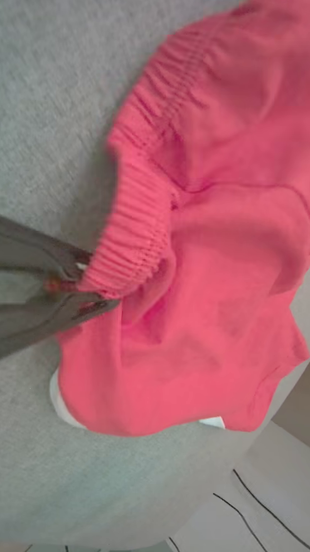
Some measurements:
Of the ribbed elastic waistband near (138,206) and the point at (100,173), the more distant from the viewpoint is the point at (100,173).
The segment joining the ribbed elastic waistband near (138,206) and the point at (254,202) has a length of 0.055 m.
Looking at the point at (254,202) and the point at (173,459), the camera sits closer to the point at (254,202).
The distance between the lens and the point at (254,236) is 0.128 m.
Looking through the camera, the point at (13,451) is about 0.140 m away.
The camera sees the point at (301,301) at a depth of 0.321 m.
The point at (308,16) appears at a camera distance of 0.098 m.
